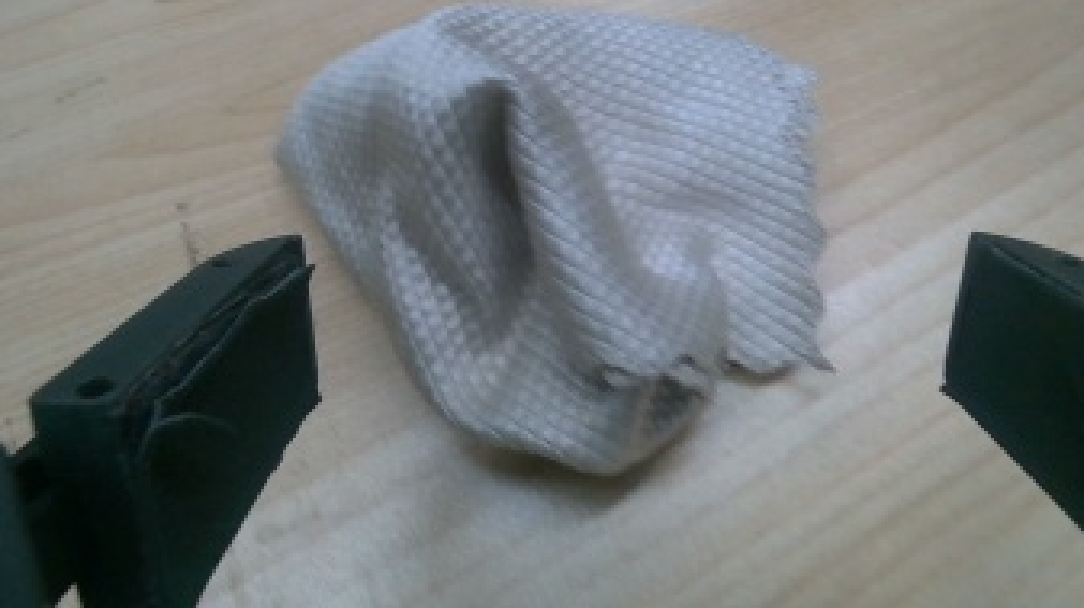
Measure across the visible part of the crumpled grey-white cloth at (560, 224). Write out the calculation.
True size ≈ 10.7 cm
Opposite edges: (385, 312), (808, 100)
Apparent size = √((808 − 385)² + (312 − 100)²) = 473 px
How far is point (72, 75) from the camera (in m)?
0.200
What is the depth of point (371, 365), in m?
0.152
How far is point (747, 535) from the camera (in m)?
0.132
